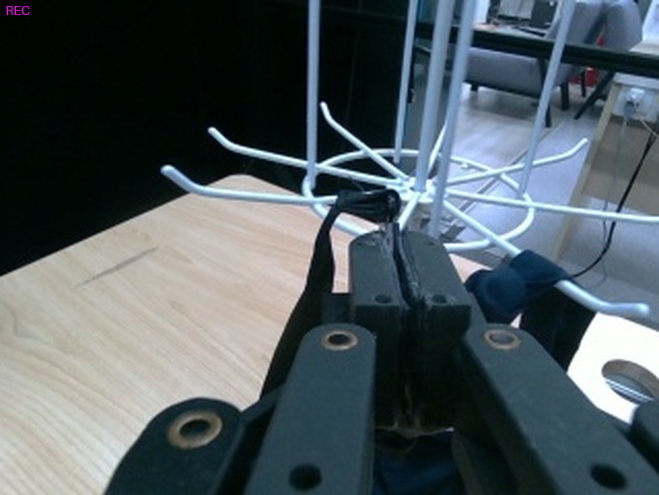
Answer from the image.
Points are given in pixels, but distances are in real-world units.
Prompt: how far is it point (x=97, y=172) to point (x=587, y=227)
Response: 166 centimeters.

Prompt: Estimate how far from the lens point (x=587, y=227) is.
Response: 168 centimeters.

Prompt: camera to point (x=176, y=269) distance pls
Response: 47 centimeters.

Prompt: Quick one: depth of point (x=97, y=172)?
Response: 105 centimeters.

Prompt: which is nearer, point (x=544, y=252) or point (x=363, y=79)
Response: Point (x=363, y=79).

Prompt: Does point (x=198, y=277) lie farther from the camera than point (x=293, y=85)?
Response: No.

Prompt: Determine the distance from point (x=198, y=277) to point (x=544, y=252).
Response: 150 centimeters.

